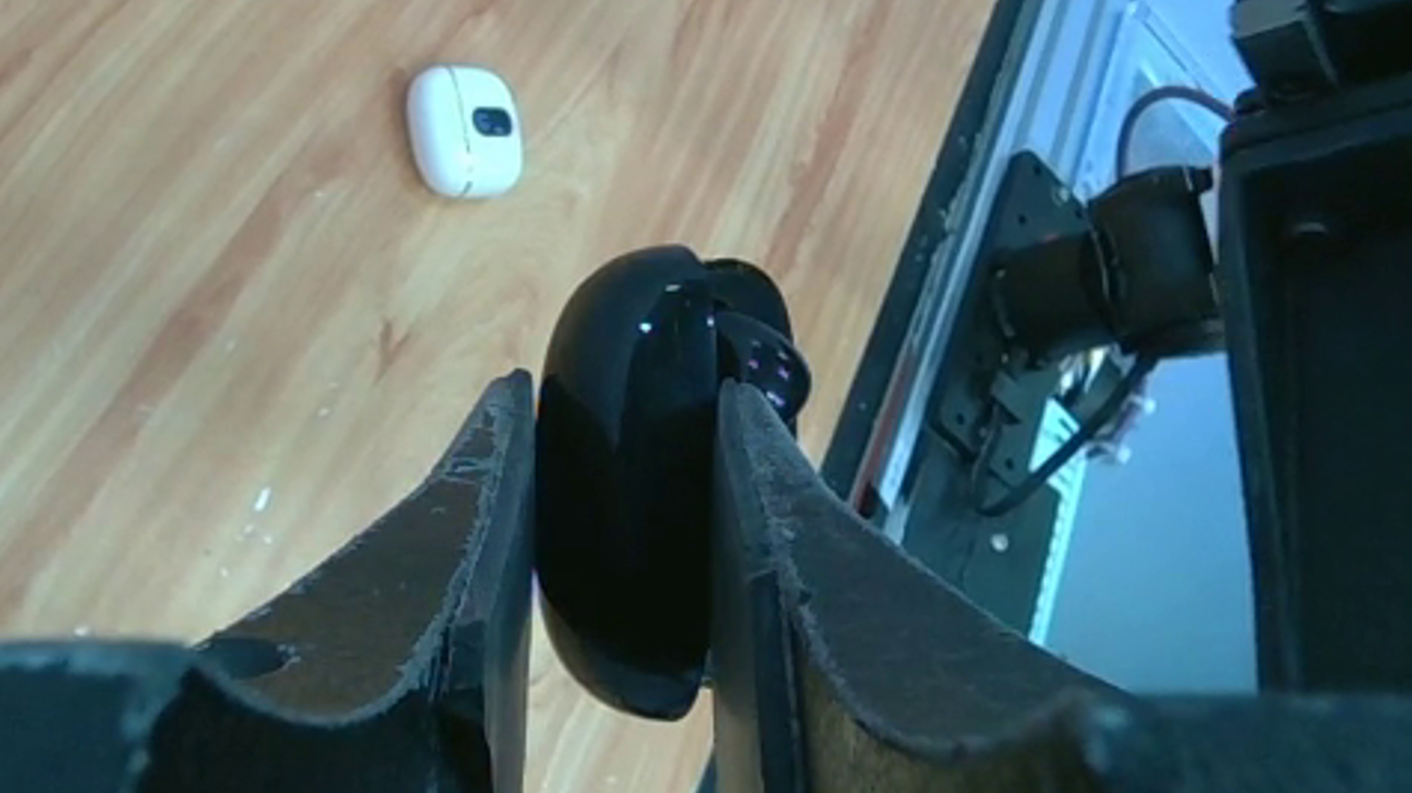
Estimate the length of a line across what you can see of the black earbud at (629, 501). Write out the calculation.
Actual span ~ 4.9 cm
Endpoints: (568, 670), (717, 263)
Span in the image = sqrt((717 - 568)**2 + (670 - 263)**2) = 433 px
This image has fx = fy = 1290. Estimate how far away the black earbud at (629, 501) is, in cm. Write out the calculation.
Distance = focal length * actual span / span in the image = 1290 * 4.9 / 433 = 14.6 cm
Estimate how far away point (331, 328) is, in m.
0.47
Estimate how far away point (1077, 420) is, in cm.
72.0
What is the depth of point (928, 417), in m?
0.65
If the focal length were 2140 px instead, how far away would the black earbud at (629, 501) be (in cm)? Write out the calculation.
Distance = focal length * actual span / span in the image = 2140 * 4.9 / 433 = 24.2 cm
